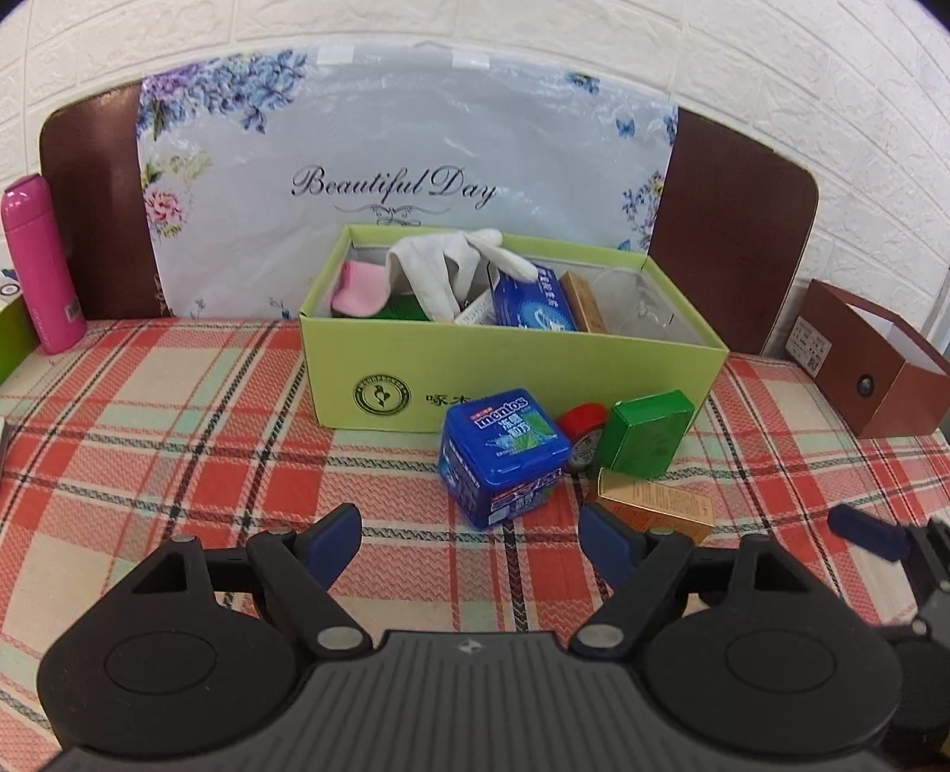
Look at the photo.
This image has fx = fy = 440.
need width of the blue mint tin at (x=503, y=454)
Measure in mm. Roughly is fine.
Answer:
72 millimetres
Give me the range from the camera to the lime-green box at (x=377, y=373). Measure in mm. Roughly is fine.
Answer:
259 millimetres
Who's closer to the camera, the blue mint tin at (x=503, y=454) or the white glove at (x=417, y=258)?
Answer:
The blue mint tin
